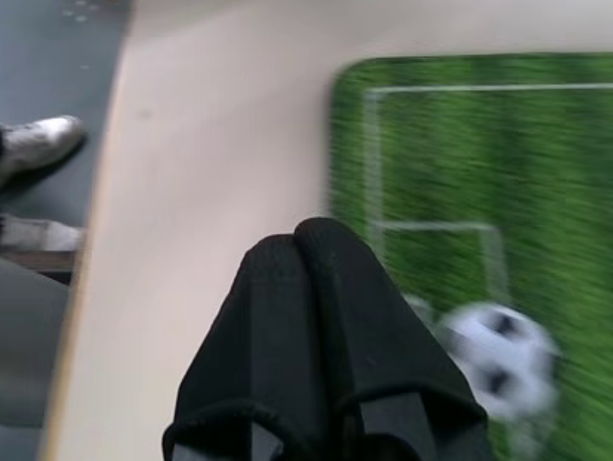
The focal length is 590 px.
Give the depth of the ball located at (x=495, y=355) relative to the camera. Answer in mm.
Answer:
132 mm.
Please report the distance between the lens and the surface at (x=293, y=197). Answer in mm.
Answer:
168 mm.
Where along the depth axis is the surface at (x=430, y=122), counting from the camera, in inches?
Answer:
7.0 in.
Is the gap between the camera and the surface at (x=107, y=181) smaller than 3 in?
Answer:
No.
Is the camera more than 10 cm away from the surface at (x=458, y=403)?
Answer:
No.
